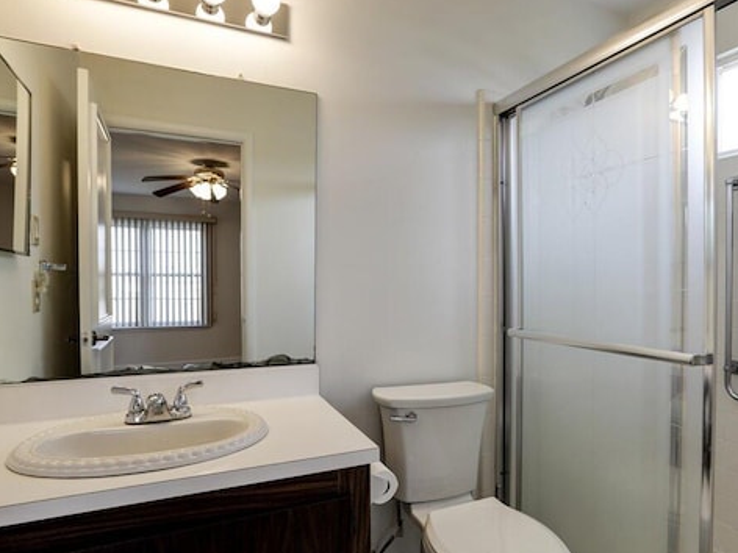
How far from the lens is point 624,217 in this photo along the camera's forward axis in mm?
1429

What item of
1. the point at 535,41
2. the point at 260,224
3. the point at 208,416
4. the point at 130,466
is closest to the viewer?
the point at 130,466

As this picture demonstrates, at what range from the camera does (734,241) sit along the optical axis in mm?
1893

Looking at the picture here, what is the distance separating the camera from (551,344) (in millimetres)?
1747

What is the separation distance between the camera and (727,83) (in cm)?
203

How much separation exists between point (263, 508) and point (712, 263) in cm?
122

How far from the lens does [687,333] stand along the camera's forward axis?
47.4 inches

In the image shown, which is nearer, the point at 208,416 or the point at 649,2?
the point at 208,416

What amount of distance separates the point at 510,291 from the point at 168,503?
4.73 feet

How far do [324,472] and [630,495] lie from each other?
975 mm

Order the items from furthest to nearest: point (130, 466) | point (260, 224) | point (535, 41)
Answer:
point (535, 41) → point (260, 224) → point (130, 466)

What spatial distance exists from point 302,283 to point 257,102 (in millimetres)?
619

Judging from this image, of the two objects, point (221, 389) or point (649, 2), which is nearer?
point (221, 389)

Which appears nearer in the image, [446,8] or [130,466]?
[130,466]

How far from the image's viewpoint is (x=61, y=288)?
4.82 ft

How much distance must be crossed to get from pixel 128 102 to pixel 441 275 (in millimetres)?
1194

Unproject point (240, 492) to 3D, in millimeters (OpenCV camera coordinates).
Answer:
(-273, 466, 1059)

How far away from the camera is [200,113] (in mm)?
1633

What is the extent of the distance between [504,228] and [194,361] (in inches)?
50.5

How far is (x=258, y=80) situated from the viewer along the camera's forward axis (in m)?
1.71

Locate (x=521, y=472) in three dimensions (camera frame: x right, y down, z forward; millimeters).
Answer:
(631, 809, 1918)

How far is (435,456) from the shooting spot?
169cm

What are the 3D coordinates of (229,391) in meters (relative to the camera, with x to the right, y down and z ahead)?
(-0.44, 0.37, 1.59)
